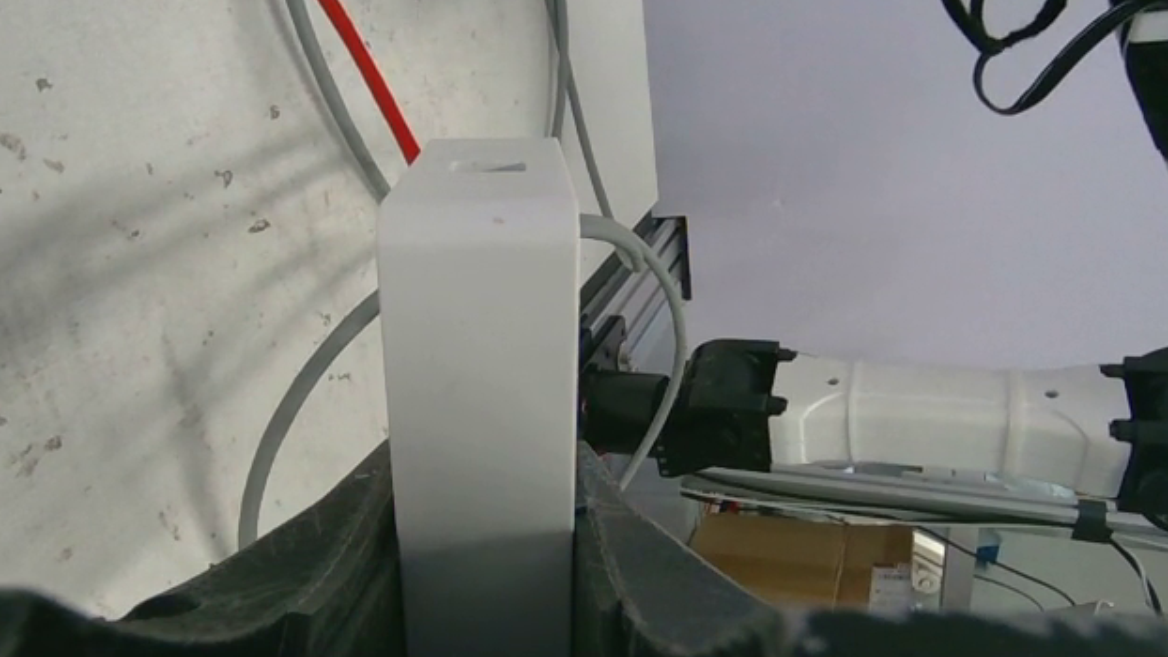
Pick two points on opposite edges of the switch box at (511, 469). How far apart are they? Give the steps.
True span ≈ 2.2 cm
Edge pixels: (394, 472), (576, 468)
Apparent span = √((576 - 394)² + (472 - 468)²) = 182 px
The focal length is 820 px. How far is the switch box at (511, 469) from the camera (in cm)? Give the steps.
Distance = focal length × true span / apparent span = 820 × 2.2 / 182 = 9.9 cm
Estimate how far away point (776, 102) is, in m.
0.74
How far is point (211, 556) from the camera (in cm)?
29.9
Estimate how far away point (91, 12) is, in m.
0.24
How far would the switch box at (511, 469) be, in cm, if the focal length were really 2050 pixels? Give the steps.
Distance = focal length × true span / apparent span = 2050 × 2.2 / 182 = 24.8 cm
